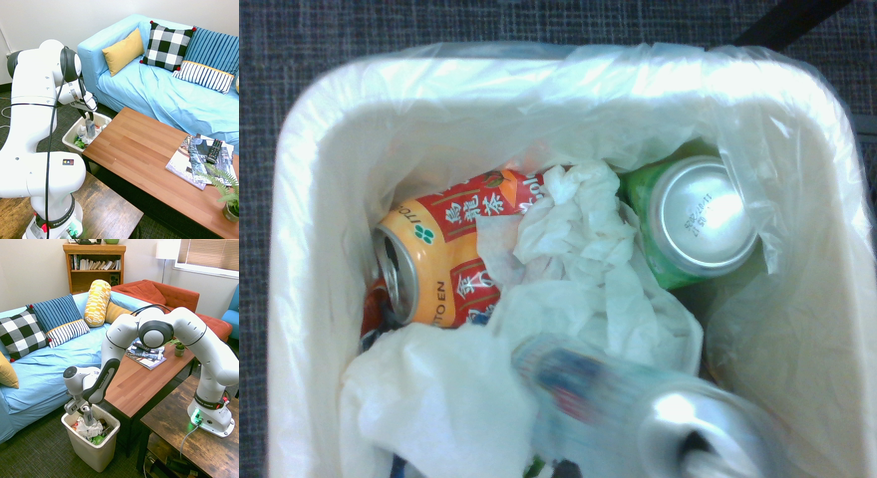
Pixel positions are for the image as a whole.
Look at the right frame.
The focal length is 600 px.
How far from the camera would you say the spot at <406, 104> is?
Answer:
26.3 cm
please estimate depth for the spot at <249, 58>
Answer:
53.6 cm
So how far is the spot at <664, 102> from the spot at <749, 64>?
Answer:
4.2 cm
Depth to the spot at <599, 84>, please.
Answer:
27.6 cm
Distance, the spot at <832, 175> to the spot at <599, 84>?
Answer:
11.3 cm
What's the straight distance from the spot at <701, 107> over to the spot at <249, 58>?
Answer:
43.1 cm
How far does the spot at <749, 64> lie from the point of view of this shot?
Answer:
27.9 cm
